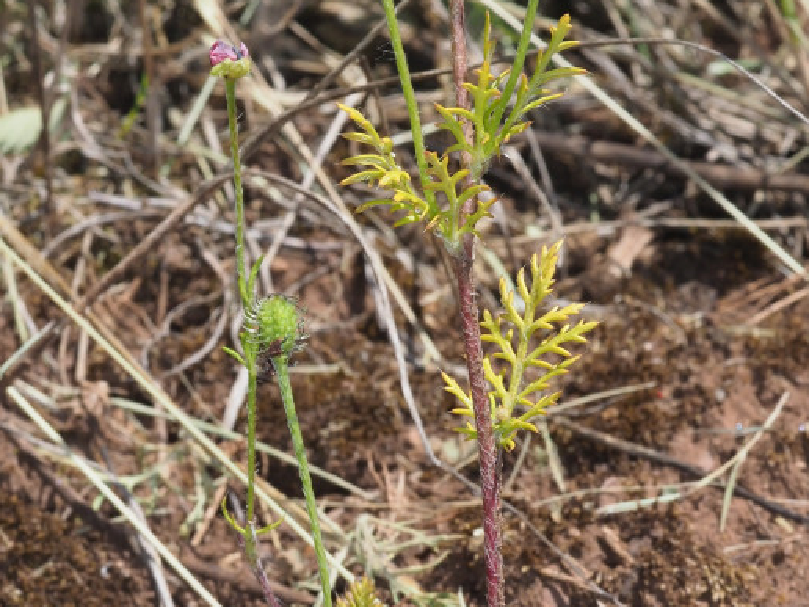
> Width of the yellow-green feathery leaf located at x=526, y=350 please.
About 1.8 centimeters.
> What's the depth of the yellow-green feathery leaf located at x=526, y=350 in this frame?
About 42.9 centimeters.
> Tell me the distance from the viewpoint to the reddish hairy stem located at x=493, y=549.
About 42.9 centimeters.
